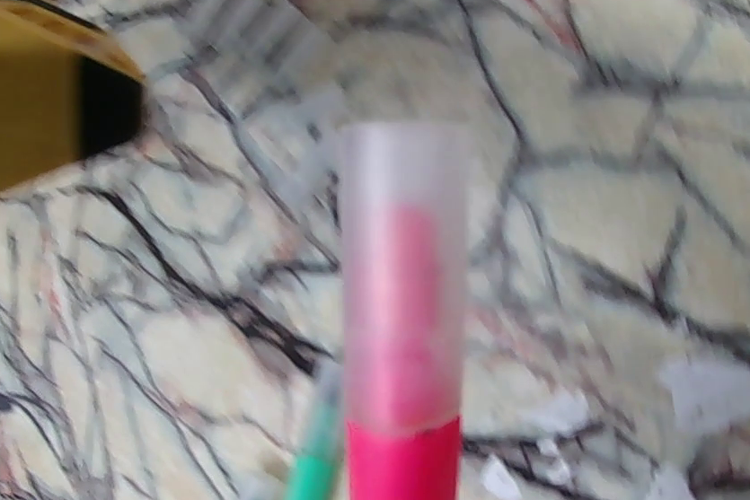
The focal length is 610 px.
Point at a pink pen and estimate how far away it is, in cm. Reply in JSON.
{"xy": [401, 174], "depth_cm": 6.6}
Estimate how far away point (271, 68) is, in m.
0.283
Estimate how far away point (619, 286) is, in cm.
19.1
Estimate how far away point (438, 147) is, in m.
0.067
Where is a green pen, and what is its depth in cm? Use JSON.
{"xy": [317, 465], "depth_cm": 20.7}
